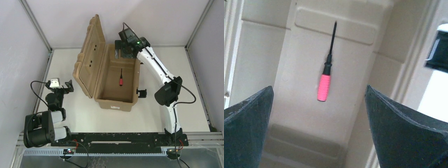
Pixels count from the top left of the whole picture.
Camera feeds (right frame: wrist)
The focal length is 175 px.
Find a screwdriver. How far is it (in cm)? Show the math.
Location: (325, 74)
Endpoints: (321, 101), (335, 22)
Size in the image = √((335 - 321)² + (101 - 22)²) = 80 px
Actual size ≈ 16.6 cm
Distance from the camera = focal length · actual size / size in the image = 175 · 16.6 / 80 = 36.3 cm
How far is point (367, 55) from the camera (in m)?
0.355
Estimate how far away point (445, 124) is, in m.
0.077
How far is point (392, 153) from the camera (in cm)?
9.5
